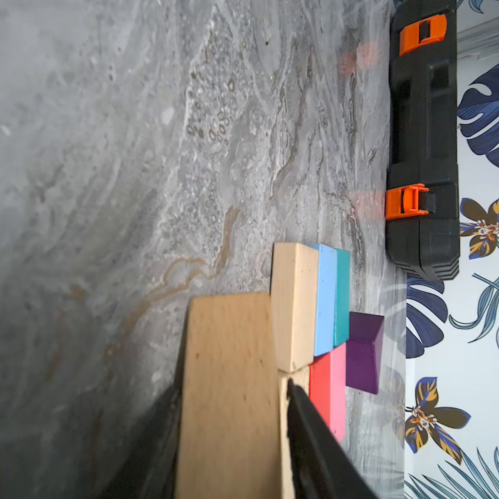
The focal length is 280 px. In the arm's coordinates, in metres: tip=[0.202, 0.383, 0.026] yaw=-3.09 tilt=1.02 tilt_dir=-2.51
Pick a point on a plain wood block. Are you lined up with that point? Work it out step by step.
Plain wood block: pixel (229, 444)
Where the gripper would land if lowered straight down: (239, 403)
Offset right in the image ≈ -0.012 m
Offset up in the image ≈ -0.004 m
Image right, in the arm's axes = (cos(yaw), sin(yaw)) = (cos(-3.09), sin(-3.09)) = (-0.999, -0.052)
Image up, in the arm's axes = (-sin(yaw), cos(yaw)) = (0.052, -0.999)
Move = offset right × image right + offset up × image up = -0.012 × (-0.999, -0.052) + (-0.004) × (0.052, -0.999) = (0.012, 0.005) m
New position = tip + move = (0.202, 0.383) + (0.012, 0.005) = (0.214, 0.388) m
Distance to move = √(0.012² + 0.005²) = 0.013 m
Lined up (within 0.02 m)? 0.013 < 0.02, so yes
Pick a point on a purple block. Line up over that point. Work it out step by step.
Purple block: pixel (362, 369)
Where the gripper would land if lowered straight down: (239, 403)
Offset right in the image ≈ 0.151 m
Offset up in the image ≈ -0.035 m (measured parallel to the ground, though from here the point appears above the landing spot)
Image right, in the arm's axes = (cos(yaw), sin(yaw)) = (cos(-3.09), sin(-3.09)) = (-0.999, -0.052)
Image up, in the arm's axes = (-sin(yaw), cos(yaw)) = (0.052, -0.999)
Move = offset right × image right + offset up × image up = 0.151 × (-0.999, -0.052) + (-0.035) × (0.052, -0.999) = (-0.153, 0.027) m
New position = tip + move = (0.202, 0.383) + (-0.153, 0.027) = (0.049, 0.410) m
Distance to move = √((-0.153)² + 0.027²) = 0.155 m
Lined up already (within 0.02 m)? 0.155 ≥ 0.02, so no
